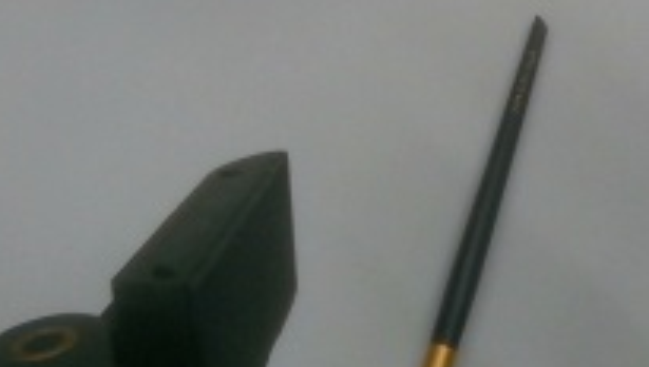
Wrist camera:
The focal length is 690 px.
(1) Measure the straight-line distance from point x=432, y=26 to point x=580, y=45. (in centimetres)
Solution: 4.9 centimetres.
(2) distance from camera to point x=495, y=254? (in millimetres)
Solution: 189 millimetres.
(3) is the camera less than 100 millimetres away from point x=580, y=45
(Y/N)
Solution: N.
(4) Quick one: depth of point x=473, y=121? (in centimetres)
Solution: 20.5 centimetres.
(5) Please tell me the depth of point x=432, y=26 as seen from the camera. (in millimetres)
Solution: 218 millimetres.
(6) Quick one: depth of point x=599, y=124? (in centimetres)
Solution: 20.1 centimetres.
